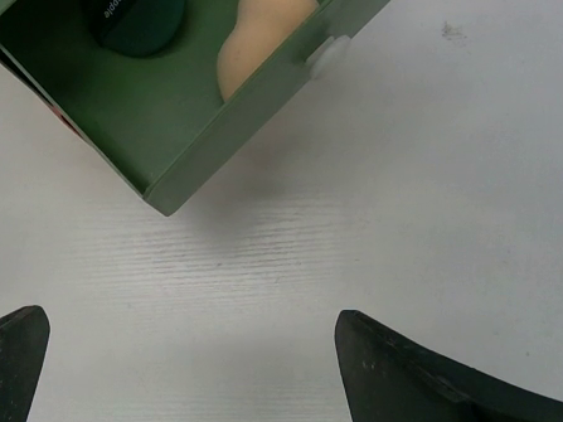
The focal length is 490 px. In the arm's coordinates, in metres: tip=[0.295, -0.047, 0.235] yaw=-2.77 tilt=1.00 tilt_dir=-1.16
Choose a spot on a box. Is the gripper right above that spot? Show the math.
Box: pixel (154, 115)
Going straight down, the gripper lands at: (220, 320)
Gap right in the image ≈ -0.025 m
Gap up in the image ≈ 0.095 m
Image right, in the arm's axes = (cos(yaw), sin(yaw)) = (cos(-2.77), sin(-2.77)) = (-0.932, -0.363)
Image up, in the arm's axes = (-sin(yaw), cos(yaw)) = (0.363, -0.932)
Move = gap right * image right + gap up * image up = -0.025 * (-0.932, -0.363) + 0.095 * (0.363, -0.932) = (0.058, -0.079) m
New position = tip + move = (0.295, -0.047) + (0.058, -0.079) = (0.353, -0.126) m
Length of the move = sqrt(0.058^2 + (-0.079)^2) = 0.098 m
Lined up (within 0.02 m)? 0.098 >= 0.02, so no
